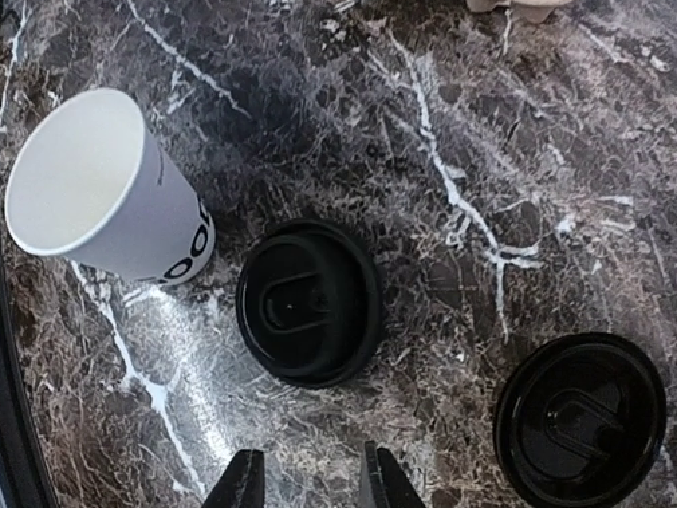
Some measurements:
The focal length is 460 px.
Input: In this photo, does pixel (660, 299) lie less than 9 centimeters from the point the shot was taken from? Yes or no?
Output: no
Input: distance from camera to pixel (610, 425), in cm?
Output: Roughly 19.5 centimeters.
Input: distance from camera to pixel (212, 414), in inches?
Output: Depth: 9.9 inches.
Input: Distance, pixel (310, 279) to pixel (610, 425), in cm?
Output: 17.3 centimeters or so.
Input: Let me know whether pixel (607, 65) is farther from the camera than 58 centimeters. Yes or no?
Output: no
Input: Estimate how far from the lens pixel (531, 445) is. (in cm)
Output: Roughly 19.5 centimeters.
